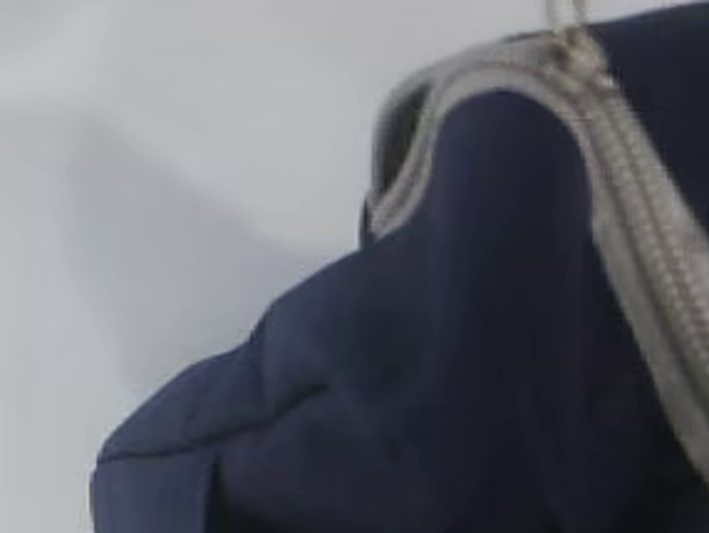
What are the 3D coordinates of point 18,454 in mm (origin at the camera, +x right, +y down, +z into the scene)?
(-100, 57, 385)

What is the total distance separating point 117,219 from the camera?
408 mm

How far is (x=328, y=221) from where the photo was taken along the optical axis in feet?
1.331

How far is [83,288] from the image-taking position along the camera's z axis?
40.0cm

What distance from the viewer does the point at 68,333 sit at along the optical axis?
0.395 m

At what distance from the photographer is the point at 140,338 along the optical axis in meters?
0.395

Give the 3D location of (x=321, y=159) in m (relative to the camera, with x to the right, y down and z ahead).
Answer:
(-0.011, -0.036, 0.414)

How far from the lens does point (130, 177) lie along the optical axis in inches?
16.24

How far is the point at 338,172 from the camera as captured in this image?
0.412 m

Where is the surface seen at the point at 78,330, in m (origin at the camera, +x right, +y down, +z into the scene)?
(-0.085, 0.020, 0.396)

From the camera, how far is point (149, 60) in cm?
42.7

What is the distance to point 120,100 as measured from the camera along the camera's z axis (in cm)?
42.2
